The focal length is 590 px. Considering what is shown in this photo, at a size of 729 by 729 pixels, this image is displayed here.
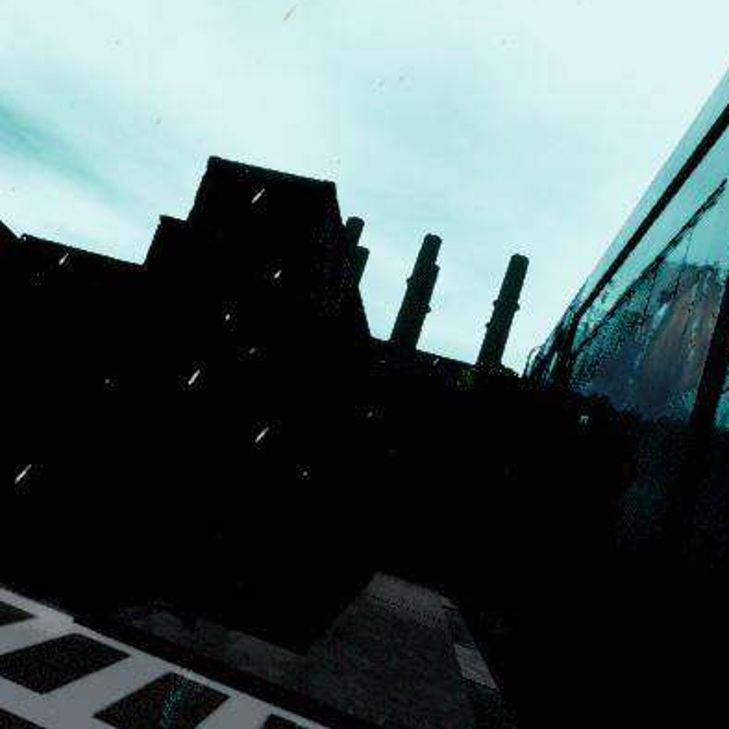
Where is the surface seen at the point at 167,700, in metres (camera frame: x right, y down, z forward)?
(-2.22, 3.78, 6.09)

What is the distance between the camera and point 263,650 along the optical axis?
27.4 feet

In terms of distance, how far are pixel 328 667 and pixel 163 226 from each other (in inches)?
449

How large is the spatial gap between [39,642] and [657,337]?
32.7 feet

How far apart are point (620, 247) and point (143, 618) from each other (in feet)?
42.5

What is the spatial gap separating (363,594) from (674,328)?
12.2 metres

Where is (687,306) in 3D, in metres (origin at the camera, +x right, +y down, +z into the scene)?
(4.64, -0.76, 9.11)

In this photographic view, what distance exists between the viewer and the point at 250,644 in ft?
27.5

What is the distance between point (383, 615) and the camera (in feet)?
49.5

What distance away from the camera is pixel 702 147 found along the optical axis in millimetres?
10808

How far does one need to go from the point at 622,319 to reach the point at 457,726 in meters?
9.31

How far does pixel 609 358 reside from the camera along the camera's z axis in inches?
509

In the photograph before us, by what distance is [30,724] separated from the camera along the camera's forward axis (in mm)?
4670

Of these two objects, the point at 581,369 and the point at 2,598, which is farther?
the point at 581,369

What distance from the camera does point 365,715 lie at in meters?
7.06

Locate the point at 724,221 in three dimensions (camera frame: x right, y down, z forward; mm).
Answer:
(4523, -1734, 8141)

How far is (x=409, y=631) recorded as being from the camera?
13937 millimetres

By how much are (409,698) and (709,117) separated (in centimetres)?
1047

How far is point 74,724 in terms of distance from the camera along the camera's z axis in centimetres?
492
